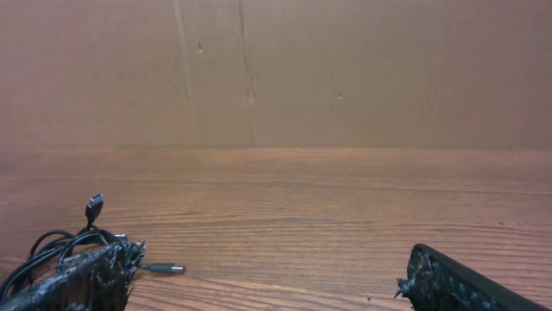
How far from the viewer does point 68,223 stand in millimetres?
439

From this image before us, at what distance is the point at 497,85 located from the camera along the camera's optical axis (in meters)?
0.52

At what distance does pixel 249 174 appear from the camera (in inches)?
21.27

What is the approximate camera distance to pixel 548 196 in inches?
15.96

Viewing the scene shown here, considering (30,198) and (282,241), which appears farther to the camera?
(30,198)

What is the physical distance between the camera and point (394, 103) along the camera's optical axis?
0.56 meters

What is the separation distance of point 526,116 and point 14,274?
83.5cm

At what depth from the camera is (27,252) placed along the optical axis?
38.3 centimetres

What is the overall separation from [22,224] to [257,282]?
411 mm

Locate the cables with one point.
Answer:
(47, 246)

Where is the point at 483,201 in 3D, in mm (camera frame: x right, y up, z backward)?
(308, -70, -406)

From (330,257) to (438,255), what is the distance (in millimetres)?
270

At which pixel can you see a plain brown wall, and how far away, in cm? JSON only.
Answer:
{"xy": [276, 70], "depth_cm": 58.0}

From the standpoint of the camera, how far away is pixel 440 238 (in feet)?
1.13

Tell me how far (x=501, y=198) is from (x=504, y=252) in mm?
127

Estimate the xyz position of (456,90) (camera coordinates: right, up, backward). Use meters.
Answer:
(0.351, 0.122, -0.532)

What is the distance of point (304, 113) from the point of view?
0.60 metres

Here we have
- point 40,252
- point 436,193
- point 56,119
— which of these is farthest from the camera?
point 56,119

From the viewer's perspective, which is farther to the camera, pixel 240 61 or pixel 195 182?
pixel 240 61
